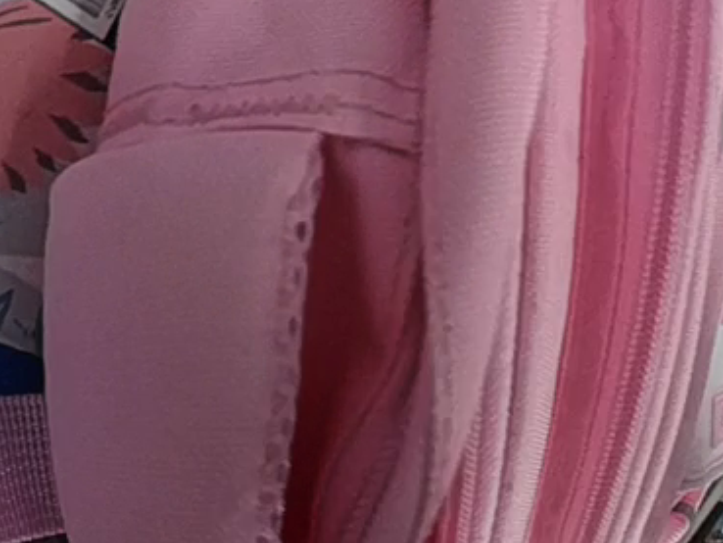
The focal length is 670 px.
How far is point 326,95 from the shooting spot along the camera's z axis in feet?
0.262

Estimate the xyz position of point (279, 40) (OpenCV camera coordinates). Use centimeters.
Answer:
(-1.0, -3.0, 8.2)

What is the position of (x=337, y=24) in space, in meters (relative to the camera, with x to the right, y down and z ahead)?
(-0.002, -0.031, 0.081)

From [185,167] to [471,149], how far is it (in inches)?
1.34

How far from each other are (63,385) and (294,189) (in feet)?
0.134

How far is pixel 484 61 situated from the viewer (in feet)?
0.254

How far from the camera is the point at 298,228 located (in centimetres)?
7.2

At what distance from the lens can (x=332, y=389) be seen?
0.084m

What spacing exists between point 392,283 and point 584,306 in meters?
0.052

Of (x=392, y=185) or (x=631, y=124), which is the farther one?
(x=631, y=124)

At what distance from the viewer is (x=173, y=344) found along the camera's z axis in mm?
76

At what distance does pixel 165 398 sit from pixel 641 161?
9.0 cm

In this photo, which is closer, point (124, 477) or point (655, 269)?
point (124, 477)

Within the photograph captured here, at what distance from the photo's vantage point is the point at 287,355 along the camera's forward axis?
72mm

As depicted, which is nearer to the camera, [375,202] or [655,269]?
[375,202]

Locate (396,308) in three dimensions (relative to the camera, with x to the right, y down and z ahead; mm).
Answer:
(4, 5, 82)

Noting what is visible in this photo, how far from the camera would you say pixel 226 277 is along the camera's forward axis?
0.241ft

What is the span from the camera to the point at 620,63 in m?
0.114

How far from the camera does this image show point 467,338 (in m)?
0.080

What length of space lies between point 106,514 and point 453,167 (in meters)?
0.062
